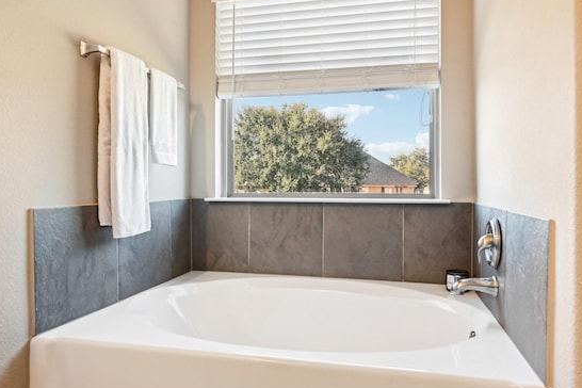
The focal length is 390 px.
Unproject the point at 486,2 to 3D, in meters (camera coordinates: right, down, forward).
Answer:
(0.81, -0.79, 1.59)

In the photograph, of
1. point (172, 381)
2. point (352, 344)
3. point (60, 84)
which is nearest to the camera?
point (172, 381)

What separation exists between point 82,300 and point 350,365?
3.35ft

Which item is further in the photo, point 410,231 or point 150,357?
point 410,231

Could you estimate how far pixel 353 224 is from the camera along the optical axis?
6.64 ft

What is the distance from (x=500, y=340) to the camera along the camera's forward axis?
119 cm

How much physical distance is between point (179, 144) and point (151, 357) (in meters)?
1.25

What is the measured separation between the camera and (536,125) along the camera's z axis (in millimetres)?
1016

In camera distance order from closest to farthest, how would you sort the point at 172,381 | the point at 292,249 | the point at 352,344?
the point at 172,381 → the point at 352,344 → the point at 292,249

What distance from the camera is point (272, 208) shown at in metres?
2.13

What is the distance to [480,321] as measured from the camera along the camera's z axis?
4.66ft

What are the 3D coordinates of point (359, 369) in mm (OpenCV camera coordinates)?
(178, 452, 1021)

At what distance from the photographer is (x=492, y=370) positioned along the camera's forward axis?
994mm

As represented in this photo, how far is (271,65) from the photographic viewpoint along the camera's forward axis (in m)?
2.17

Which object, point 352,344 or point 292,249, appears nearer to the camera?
point 352,344

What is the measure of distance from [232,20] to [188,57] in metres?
0.33

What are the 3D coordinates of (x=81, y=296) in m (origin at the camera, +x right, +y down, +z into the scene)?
(-0.76, 0.37, 1.47)

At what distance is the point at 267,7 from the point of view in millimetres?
2174

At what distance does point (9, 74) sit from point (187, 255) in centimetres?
128

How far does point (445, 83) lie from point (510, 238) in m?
0.97

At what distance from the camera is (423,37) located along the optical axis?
1.96m

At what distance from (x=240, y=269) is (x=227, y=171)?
574mm

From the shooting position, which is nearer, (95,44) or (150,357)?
(150,357)
